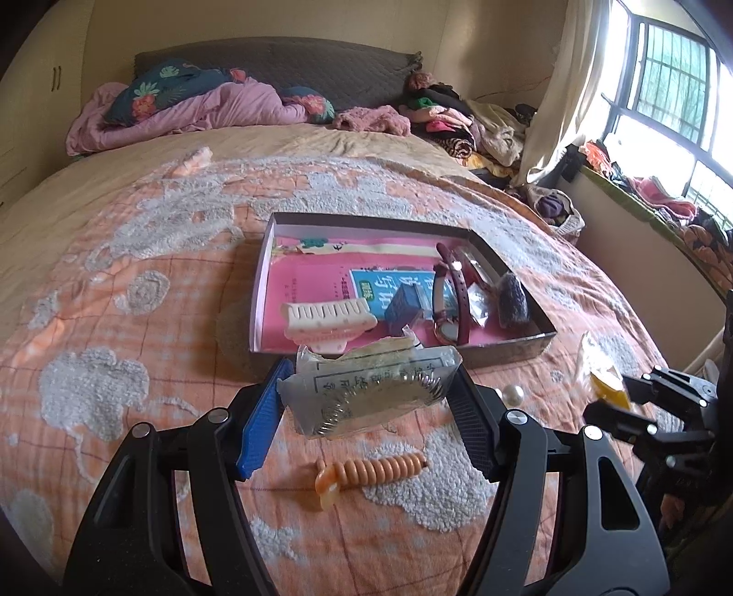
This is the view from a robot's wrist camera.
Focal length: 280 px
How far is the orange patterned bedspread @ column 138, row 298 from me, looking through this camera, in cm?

23.3 cm

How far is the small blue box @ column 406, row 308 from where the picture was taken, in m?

0.238 m

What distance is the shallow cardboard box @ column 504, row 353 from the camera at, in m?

0.245 m

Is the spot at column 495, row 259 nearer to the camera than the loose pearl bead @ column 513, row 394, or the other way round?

The loose pearl bead @ column 513, row 394

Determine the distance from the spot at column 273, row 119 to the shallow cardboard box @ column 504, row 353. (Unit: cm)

141.1 cm

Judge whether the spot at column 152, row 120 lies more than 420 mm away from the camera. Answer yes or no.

Yes

